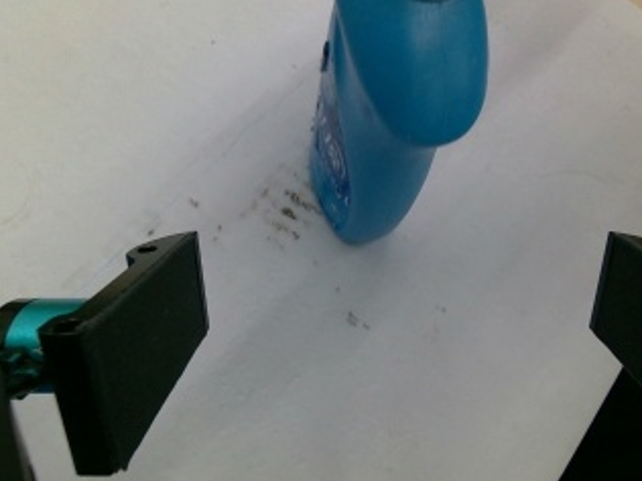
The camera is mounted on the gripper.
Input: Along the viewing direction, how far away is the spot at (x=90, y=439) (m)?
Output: Relative to the camera, the spot at (x=90, y=439) sits at a depth of 0.07 m.
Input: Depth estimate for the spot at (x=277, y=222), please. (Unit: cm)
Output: The camera is separated from the spot at (x=277, y=222) by 29 cm.
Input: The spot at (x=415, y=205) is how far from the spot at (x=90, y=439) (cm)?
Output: The 3D distance between the spot at (x=90, y=439) and the spot at (x=415, y=205) comes to 26 cm.
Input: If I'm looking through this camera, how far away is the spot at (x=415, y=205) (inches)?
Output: Seen from the camera, the spot at (x=415, y=205) lies at a depth of 12 in.
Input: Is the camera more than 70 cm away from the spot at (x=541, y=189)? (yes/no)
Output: no
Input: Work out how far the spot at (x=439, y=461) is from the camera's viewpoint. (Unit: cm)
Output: Along the camera's viewing axis, the spot at (x=439, y=461) is 26 cm out.
